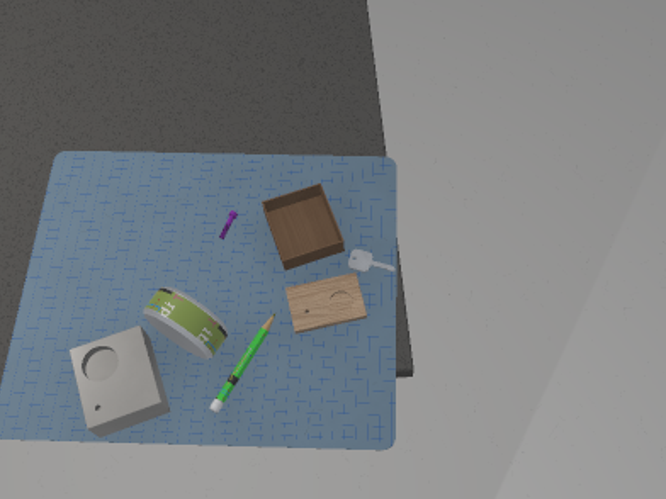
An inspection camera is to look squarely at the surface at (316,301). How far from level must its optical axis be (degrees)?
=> about 89°
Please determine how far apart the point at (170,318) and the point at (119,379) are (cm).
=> about 9 centimeters
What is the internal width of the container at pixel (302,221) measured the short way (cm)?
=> about 7 centimeters
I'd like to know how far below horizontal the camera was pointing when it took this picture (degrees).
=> about 64°
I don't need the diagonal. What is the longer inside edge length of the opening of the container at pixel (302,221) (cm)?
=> about 8 centimeters
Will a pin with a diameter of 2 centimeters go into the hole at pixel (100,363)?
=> yes
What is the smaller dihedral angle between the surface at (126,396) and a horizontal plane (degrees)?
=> about 0°
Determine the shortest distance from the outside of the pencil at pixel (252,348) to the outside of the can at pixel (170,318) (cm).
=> about 3 centimeters
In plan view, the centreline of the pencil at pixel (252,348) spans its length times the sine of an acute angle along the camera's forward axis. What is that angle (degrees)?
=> about 60°
